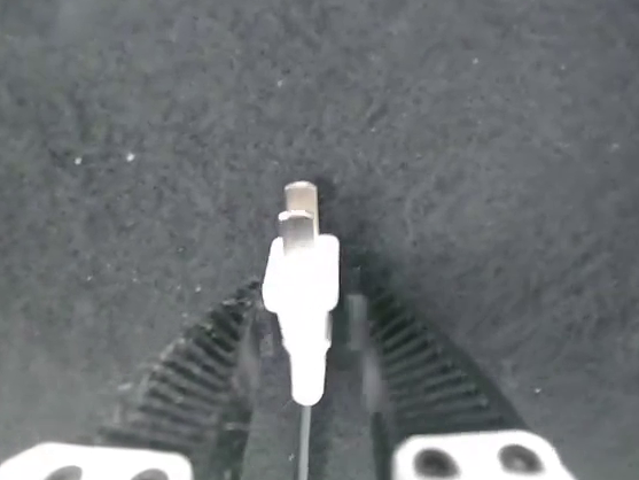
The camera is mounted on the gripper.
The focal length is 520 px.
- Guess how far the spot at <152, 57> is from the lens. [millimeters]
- 100 mm.
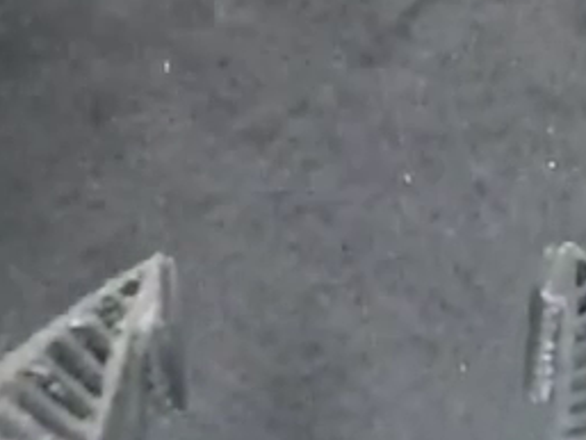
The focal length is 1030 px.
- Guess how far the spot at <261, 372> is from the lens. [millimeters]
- 154 mm.
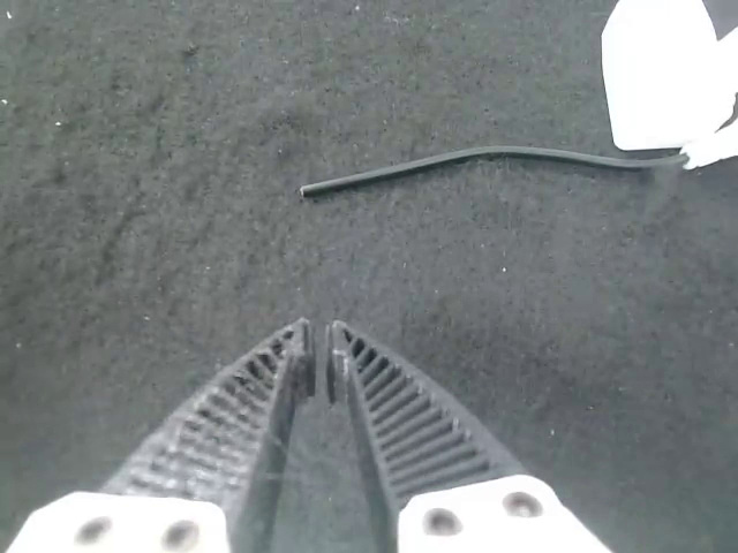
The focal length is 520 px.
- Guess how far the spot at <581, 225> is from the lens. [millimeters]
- 169 mm.
